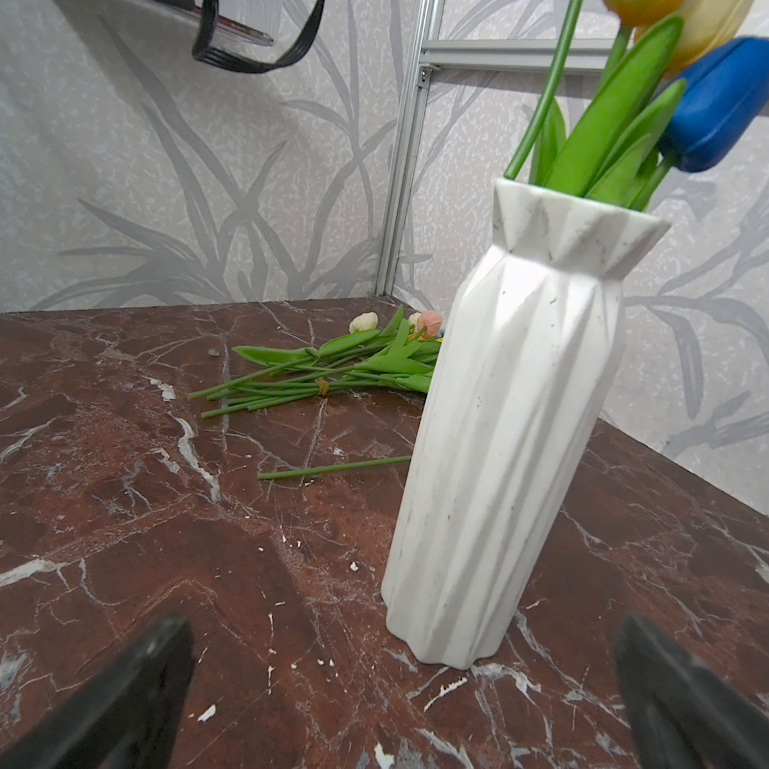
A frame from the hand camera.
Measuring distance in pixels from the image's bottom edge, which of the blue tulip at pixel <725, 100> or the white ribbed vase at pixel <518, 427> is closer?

the white ribbed vase

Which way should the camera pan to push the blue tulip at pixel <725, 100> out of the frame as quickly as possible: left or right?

left

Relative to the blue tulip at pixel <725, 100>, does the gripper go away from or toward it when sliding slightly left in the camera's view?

away from

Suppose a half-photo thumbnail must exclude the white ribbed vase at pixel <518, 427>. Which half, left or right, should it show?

left

